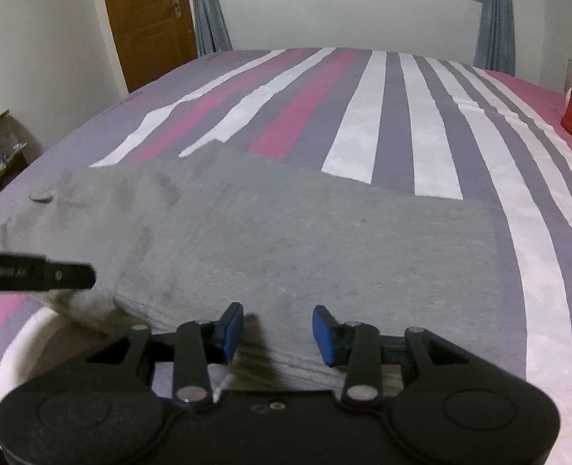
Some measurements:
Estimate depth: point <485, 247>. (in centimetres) ~20.4 centimetres.
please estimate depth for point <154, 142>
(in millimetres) ~437 millimetres.
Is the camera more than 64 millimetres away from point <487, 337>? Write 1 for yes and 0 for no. 1
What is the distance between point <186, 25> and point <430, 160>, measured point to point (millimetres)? ~2211 millimetres.
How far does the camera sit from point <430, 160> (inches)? ~12.6 inches.
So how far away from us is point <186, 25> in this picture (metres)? ~1.668 metres.
